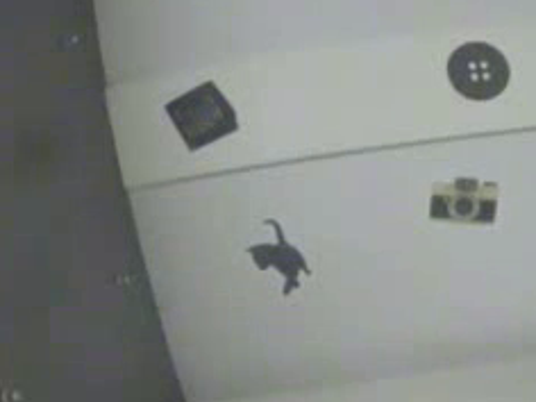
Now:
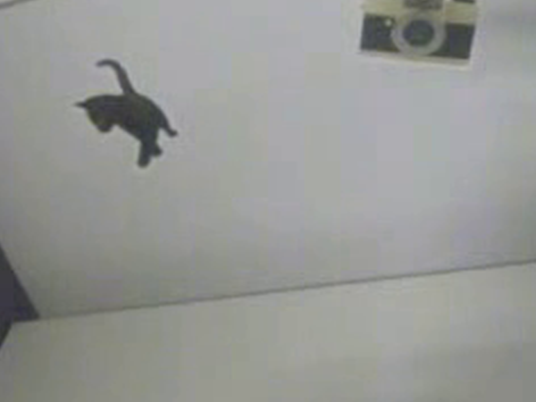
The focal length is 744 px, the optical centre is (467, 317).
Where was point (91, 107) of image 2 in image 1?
[256, 252]
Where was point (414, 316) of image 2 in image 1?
[472, 384]
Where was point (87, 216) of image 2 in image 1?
[245, 329]
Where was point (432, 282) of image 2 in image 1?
[481, 367]
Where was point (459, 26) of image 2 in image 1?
[488, 200]
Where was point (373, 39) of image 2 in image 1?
[437, 211]
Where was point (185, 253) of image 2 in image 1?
[309, 355]
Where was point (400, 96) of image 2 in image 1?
[453, 246]
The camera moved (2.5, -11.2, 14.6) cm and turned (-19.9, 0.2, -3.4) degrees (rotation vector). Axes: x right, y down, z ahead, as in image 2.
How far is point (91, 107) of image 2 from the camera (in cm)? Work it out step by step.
Same point in image 1: (256, 252)
Lens distortion: too large to triangulate
Depth ≈ 26.7 cm
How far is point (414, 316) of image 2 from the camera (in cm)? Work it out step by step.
Same point in image 1: (472, 384)
Lens distortion: too large to triangulate
Depth ≈ 30.4 cm
